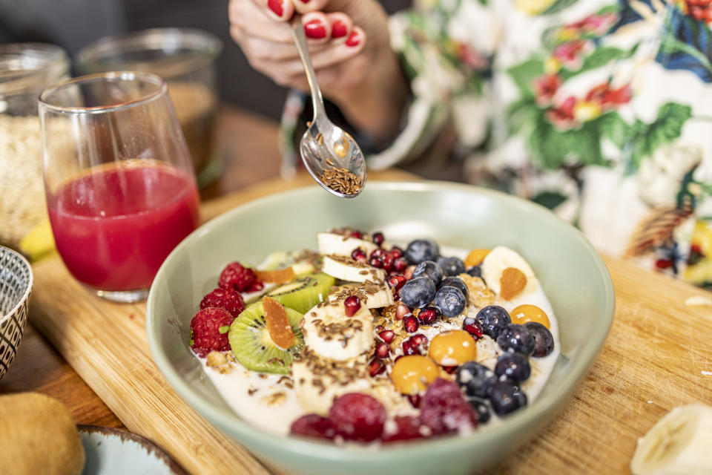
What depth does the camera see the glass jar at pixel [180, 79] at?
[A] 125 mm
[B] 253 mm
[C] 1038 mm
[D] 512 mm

D

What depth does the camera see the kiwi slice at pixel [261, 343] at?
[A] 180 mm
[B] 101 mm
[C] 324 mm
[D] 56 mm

C

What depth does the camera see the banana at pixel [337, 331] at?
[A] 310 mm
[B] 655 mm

A

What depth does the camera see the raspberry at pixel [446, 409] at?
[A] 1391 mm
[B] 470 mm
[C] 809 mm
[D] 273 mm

D

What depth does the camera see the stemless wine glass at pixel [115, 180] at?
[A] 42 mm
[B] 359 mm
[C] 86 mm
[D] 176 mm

B

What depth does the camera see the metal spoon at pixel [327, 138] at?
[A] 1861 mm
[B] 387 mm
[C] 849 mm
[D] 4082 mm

B

